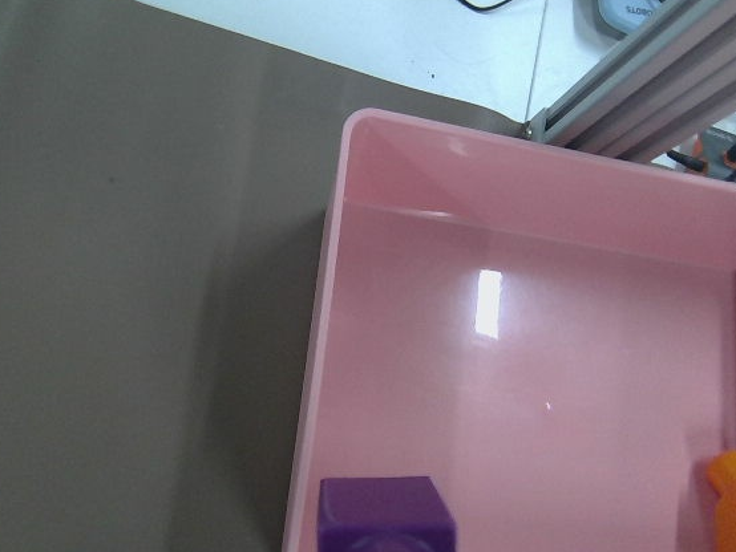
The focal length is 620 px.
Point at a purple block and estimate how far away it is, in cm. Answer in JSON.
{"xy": [387, 530], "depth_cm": 15.1}
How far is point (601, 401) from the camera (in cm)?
39.2
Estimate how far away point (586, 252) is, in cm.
41.0
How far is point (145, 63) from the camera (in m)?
0.384
